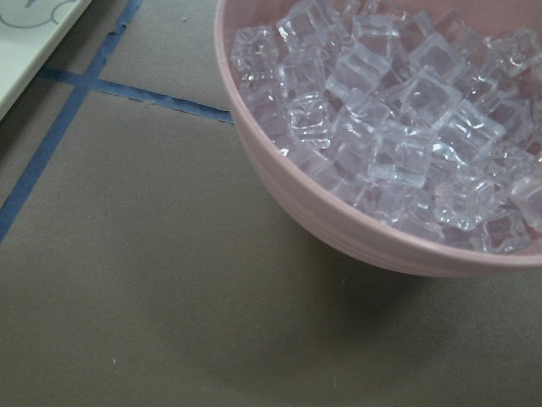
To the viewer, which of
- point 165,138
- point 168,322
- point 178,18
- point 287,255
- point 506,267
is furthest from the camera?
point 178,18

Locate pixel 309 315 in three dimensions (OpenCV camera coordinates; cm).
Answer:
(2.0, 5.8, 20.8)

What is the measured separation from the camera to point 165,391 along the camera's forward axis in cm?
18.5

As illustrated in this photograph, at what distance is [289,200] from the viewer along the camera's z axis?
158mm

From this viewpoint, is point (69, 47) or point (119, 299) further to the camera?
point (69, 47)

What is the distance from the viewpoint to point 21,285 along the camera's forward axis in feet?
0.65

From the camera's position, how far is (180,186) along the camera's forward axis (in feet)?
0.77

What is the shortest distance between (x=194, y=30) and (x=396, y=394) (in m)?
0.27

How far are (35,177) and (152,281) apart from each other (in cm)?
9.4

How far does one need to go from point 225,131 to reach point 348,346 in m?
0.15

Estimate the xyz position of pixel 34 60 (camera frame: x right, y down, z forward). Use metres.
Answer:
(-0.152, -0.093, 0.252)

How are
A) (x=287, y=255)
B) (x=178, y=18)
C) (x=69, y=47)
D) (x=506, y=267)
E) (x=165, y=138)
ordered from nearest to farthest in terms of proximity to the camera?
(x=506, y=267) < (x=287, y=255) < (x=165, y=138) < (x=69, y=47) < (x=178, y=18)

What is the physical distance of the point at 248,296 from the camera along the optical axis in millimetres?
209

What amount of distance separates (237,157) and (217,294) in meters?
0.09

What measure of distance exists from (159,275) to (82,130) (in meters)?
0.11

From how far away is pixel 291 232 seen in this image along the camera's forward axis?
0.749 ft

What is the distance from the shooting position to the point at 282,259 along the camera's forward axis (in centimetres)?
22.1

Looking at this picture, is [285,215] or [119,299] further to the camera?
[285,215]

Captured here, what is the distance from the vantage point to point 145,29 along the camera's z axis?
0.29 meters

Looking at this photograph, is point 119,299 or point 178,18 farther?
point 178,18

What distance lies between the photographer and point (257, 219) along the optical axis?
0.23 meters

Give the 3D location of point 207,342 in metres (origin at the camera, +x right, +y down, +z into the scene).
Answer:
(-0.032, 0.069, 0.197)

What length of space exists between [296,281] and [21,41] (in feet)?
0.79
